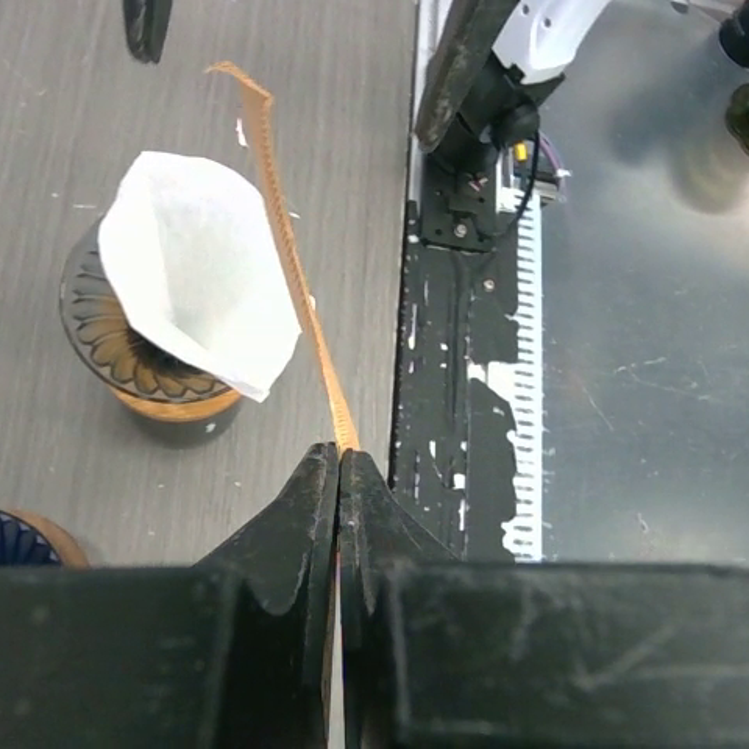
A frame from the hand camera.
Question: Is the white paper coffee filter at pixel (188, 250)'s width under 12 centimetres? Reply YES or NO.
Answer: YES

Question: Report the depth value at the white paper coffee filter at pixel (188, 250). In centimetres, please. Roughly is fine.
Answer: About 31 centimetres from the camera.

